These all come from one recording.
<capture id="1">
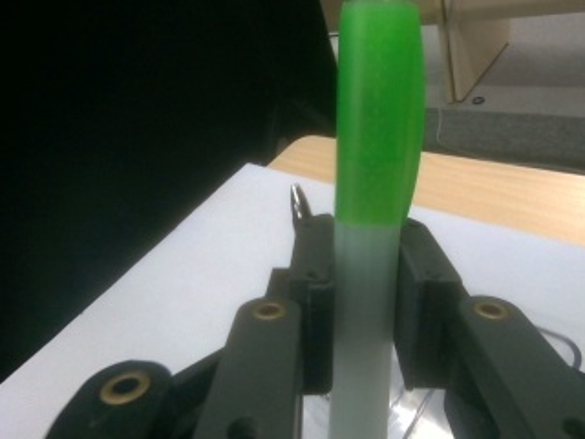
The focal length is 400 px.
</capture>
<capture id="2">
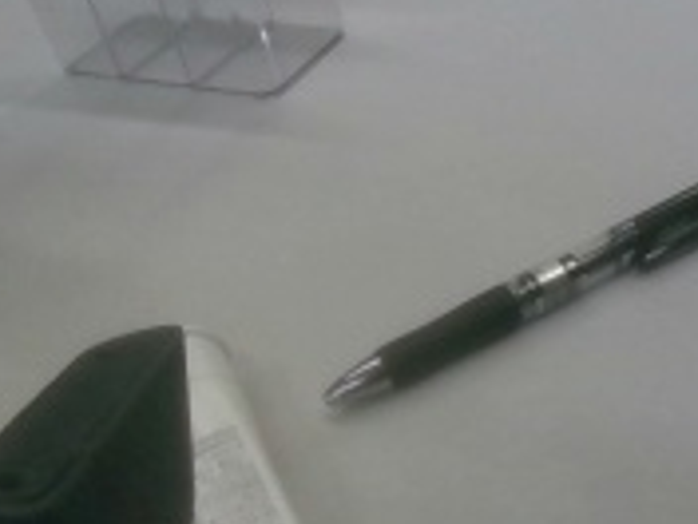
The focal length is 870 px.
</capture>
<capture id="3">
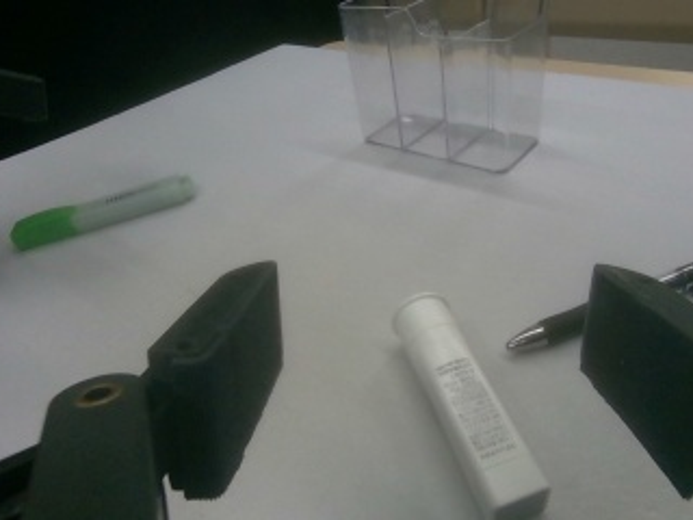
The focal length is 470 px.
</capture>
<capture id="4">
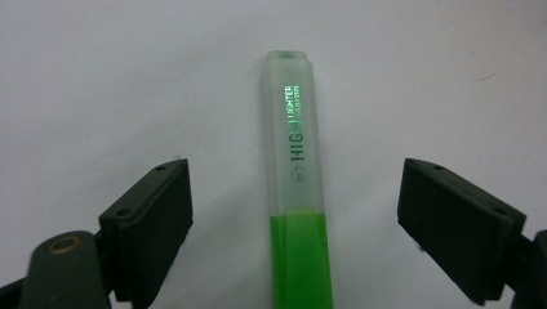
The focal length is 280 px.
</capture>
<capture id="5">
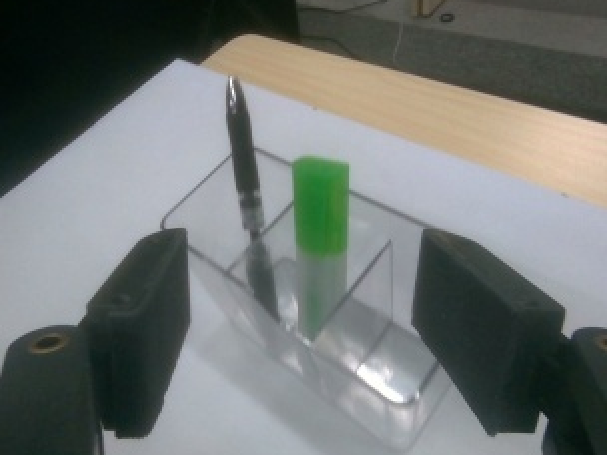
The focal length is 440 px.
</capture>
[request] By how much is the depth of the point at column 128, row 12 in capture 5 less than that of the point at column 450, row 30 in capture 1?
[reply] 624mm.
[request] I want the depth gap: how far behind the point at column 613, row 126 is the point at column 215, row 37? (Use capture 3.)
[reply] 512mm.
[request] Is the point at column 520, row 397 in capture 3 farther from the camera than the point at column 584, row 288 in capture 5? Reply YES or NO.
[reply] NO.
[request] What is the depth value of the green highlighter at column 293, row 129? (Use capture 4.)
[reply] 129mm.
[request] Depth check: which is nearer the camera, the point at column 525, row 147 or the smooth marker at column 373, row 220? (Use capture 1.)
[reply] The smooth marker at column 373, row 220.
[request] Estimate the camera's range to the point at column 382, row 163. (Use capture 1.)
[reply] 74mm.
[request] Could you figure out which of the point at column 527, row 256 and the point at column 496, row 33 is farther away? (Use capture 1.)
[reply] The point at column 496, row 33.
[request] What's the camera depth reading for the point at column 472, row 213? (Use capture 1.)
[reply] 347mm.
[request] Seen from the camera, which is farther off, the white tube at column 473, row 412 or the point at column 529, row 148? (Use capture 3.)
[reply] The point at column 529, row 148.
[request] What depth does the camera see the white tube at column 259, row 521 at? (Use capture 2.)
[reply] 170mm.
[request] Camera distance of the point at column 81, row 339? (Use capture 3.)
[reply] 259mm.
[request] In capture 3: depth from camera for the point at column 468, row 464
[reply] 148mm.
